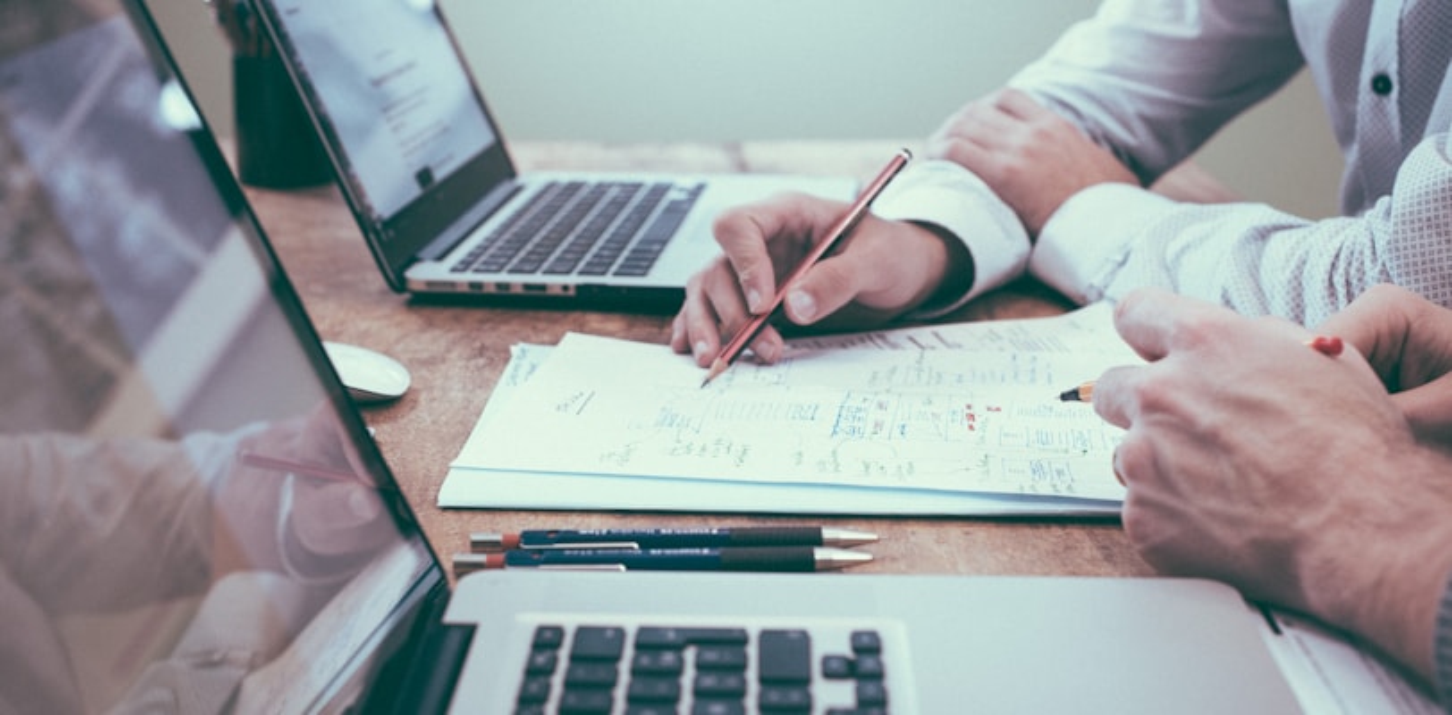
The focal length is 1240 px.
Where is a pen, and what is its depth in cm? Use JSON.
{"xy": [669, 558], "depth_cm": 42.1}
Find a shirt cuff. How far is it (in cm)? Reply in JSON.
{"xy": [961, 220], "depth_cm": 66.4}
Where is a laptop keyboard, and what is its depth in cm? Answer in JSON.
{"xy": [585, 229], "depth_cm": 73.6}
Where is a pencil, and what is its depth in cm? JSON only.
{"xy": [1313, 344], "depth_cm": 42.4}
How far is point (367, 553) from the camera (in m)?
0.39
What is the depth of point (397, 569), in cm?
39.8
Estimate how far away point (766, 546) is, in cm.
43.2
